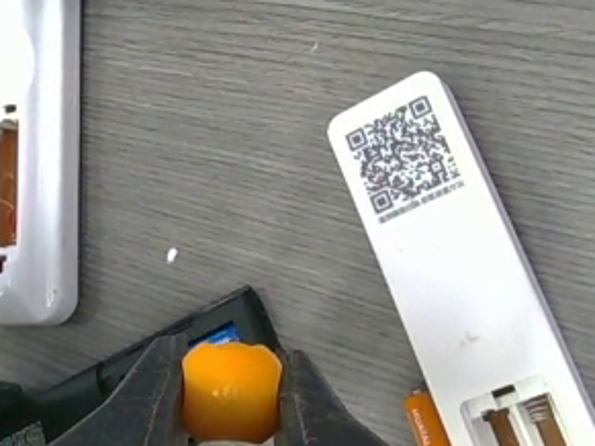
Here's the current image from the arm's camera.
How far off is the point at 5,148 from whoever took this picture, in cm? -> 29.3 cm
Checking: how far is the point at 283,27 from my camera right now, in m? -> 0.267 m
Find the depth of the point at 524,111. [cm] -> 23.3 cm
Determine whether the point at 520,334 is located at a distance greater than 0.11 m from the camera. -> yes
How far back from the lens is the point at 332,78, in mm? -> 257 mm
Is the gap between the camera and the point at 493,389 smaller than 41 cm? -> yes
